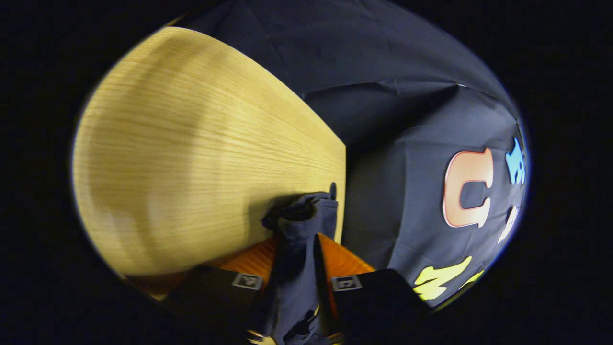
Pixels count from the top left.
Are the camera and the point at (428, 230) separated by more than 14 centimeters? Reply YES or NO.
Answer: YES.
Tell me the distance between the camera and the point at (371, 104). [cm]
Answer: 41.7 centimeters.
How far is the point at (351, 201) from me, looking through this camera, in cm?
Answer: 44.1 centimeters.
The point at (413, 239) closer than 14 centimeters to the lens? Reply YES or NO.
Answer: NO.
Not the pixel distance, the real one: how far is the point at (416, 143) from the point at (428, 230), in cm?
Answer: 29.4 centimeters.
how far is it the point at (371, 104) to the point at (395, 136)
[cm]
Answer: 14.7 centimeters.
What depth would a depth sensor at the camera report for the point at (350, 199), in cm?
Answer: 44.4 centimeters.
